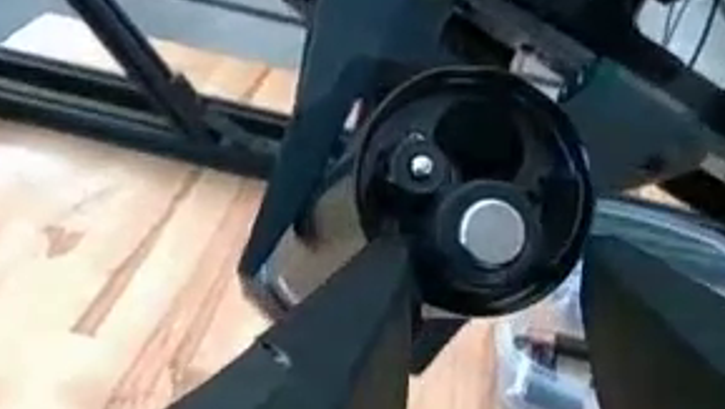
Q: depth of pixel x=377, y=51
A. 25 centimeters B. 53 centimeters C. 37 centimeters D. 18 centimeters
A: D.
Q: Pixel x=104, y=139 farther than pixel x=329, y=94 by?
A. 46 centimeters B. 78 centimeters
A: A.
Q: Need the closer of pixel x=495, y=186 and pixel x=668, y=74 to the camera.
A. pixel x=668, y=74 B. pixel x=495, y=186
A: B.
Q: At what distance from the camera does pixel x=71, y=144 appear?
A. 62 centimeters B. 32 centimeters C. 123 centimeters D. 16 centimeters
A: A.
